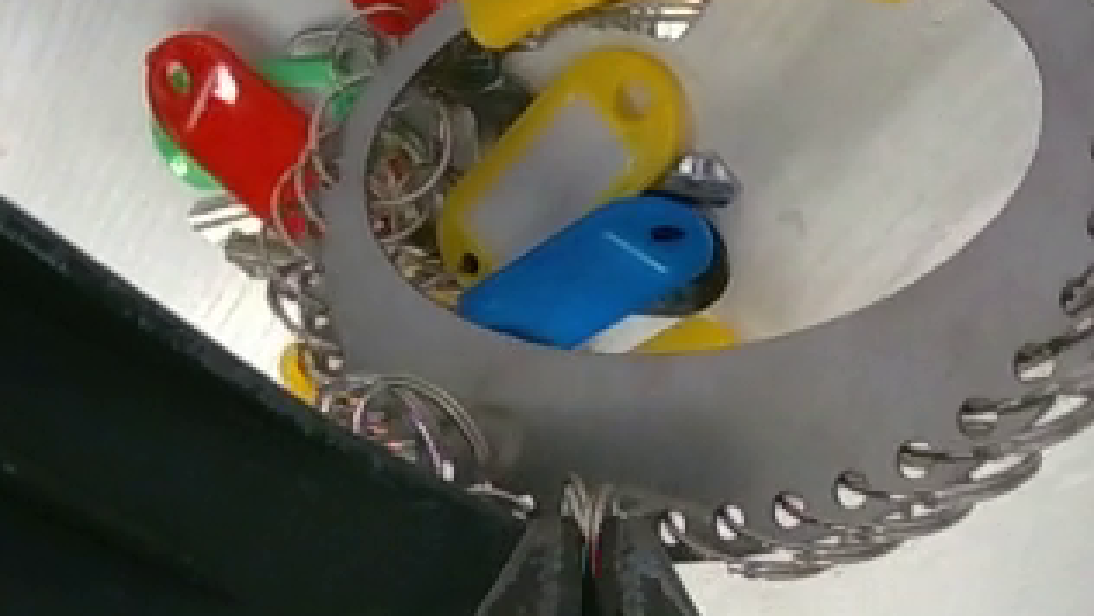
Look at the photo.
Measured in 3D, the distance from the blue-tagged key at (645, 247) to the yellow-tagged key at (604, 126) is 1.9cm.
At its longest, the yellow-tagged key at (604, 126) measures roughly 4.6cm.
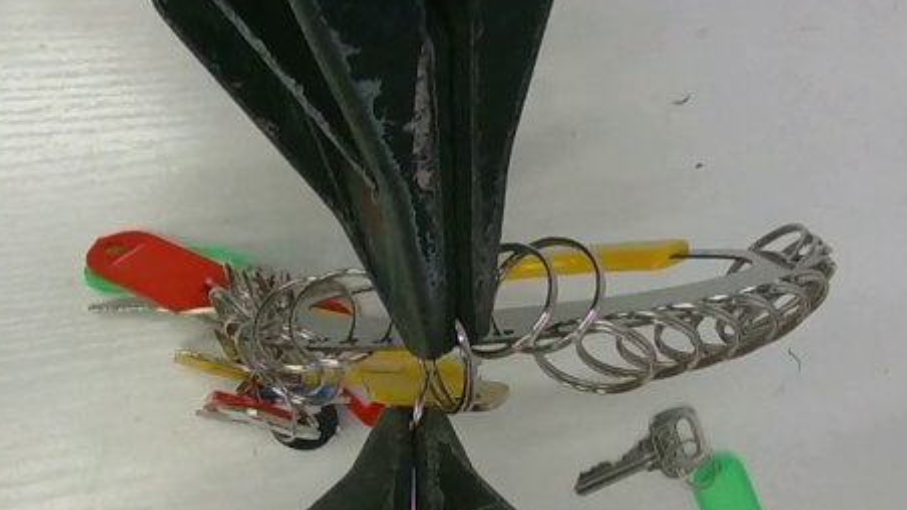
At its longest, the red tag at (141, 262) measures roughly 3.6cm.
